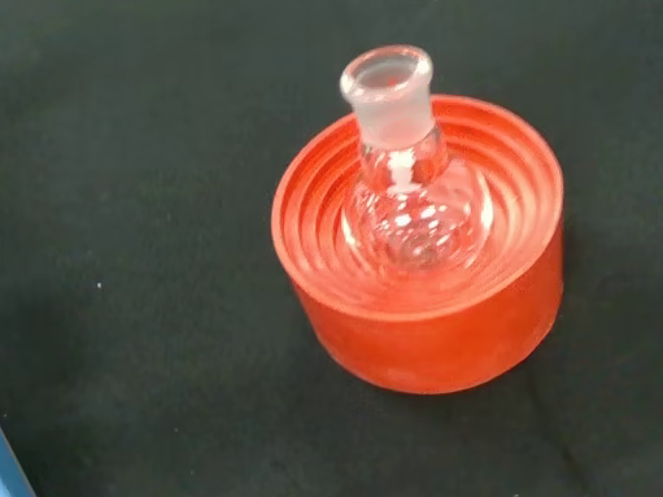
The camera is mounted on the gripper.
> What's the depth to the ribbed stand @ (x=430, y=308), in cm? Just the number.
23.7
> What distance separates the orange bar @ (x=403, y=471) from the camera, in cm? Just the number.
no orange bar in this image
